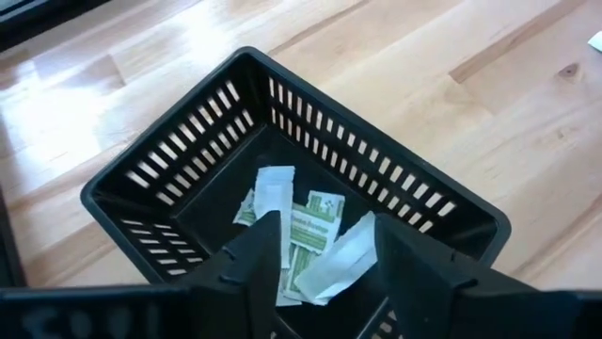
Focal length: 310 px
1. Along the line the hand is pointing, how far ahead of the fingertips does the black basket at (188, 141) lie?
About 2.6 inches.
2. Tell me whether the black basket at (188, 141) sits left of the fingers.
Yes.
